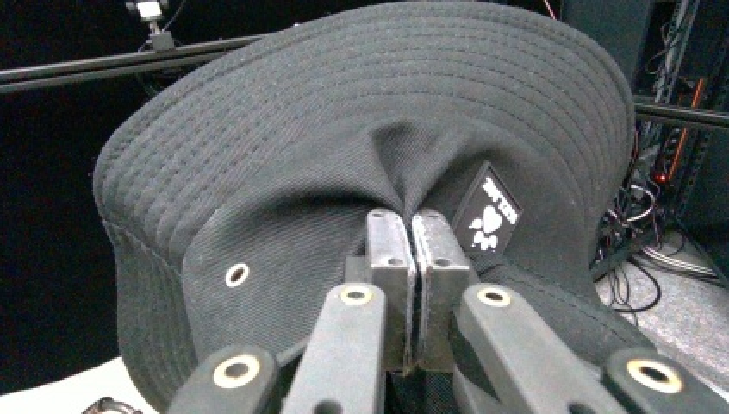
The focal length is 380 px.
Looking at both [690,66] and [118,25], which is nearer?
[118,25]

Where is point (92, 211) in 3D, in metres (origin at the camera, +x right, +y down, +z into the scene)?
(-0.720, 0.011, 0.984)

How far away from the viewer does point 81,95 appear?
0.87m

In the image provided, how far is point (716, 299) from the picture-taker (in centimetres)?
133.5

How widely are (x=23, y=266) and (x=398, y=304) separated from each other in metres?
1.25

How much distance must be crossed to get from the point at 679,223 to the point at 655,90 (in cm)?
56.8

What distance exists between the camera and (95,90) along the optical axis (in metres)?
0.88

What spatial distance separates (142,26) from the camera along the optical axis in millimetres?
884

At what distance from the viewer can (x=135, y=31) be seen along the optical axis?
2.892ft

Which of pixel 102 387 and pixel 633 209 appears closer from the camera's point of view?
pixel 102 387

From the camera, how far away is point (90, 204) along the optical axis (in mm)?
977

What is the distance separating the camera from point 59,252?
985mm

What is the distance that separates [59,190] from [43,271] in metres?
0.24

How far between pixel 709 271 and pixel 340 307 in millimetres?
1900

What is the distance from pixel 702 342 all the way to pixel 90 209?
187.1 cm

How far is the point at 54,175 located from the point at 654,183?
198.6 centimetres

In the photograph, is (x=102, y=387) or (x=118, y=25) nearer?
(x=118, y=25)

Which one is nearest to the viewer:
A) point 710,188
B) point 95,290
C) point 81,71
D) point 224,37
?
point 81,71

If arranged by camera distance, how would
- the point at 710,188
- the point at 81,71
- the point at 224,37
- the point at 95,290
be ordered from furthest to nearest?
the point at 710,188 > the point at 95,290 > the point at 224,37 > the point at 81,71

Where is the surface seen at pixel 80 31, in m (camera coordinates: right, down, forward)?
(-0.637, -0.393, 0.834)

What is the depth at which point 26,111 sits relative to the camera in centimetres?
83.2

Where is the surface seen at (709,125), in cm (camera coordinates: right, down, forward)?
(69.9, -16.6, 75.4)

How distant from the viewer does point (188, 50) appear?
88.6 cm
